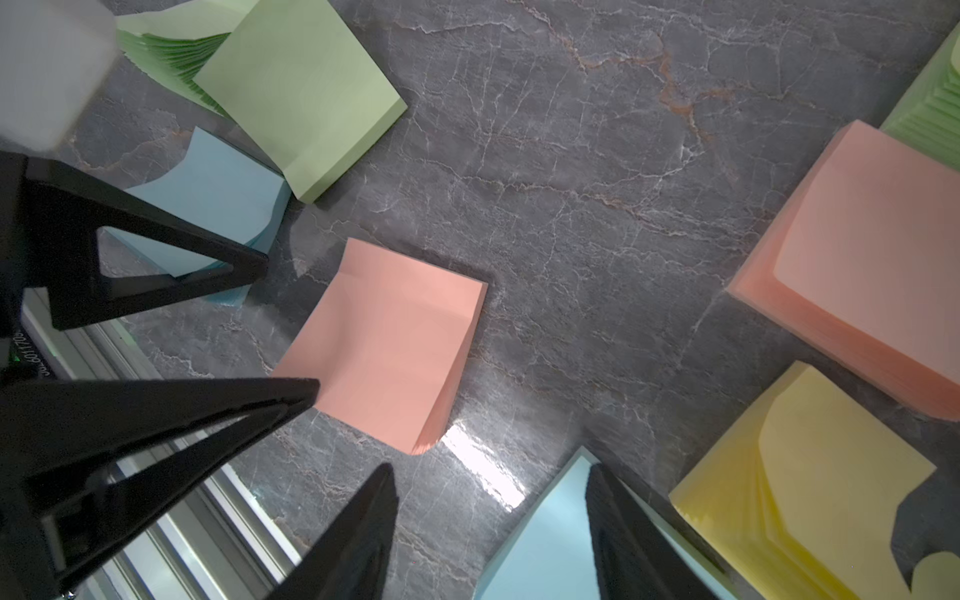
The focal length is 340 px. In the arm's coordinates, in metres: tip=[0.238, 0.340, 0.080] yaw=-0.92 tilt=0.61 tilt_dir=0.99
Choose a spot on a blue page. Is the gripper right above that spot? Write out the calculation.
Blue page: at (218, 190)
Going straight down, the gripper lands at: (522, 419)
Error right in the picture ≈ -0.183 m
Error up in the picture ≈ 0.115 m
Picture right, in the arm's axes = (cos(yaw), sin(yaw)) = (cos(-0.92), sin(-0.92)) = (0.606, -0.796)
Picture up, in the arm's axes = (-sin(yaw), cos(yaw)) = (0.796, 0.606)
Move = error right · picture right + error up · picture up = -0.183 · (0.606, -0.796) + 0.115 · (0.796, 0.606) = (-0.019, 0.215) m
Goal = tip + move = (0.238, 0.340) + (-0.019, 0.215) = (0.219, 0.555) m
Distance to move = √((-0.019)² + 0.215²) = 0.216 m
Lined up (within 0.02 m)? 0.216 ≥ 0.02, so no
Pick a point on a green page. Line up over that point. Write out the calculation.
Green page: at (291, 73)
Going straight down, the gripper lands at: (522, 419)
Error right in the picture ≈ -0.121 m
Error up in the picture ≈ 0.165 m
Picture right, in the arm's axes = (cos(yaw), sin(yaw)) = (cos(-0.92), sin(-0.92)) = (0.606, -0.796)
Picture up, in the arm's axes = (-sin(yaw), cos(yaw)) = (0.796, 0.606)
Move = error right · picture right + error up · picture up = -0.121 · (0.606, -0.796) + 0.165 · (0.796, 0.606) = (0.058, 0.196) m
Goal = tip + move = (0.238, 0.340) + (0.058, 0.196) = (0.296, 0.536) m
Distance to move = √(0.058² + 0.196²) = 0.204 m
Lined up before the move (within 0.02 m)? 0.204 ≥ 0.02, so no
